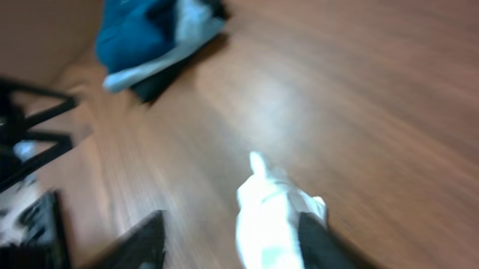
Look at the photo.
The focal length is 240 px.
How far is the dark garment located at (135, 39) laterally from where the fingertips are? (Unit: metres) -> 0.179m to the left, approximately.
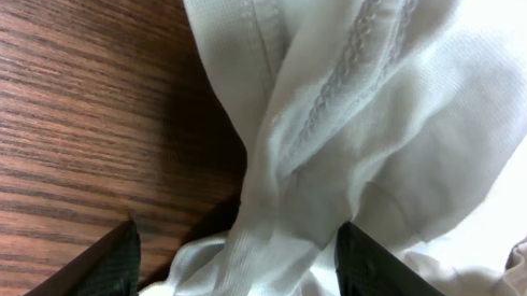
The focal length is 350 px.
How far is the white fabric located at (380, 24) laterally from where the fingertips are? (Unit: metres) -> 0.024m to the right, approximately.
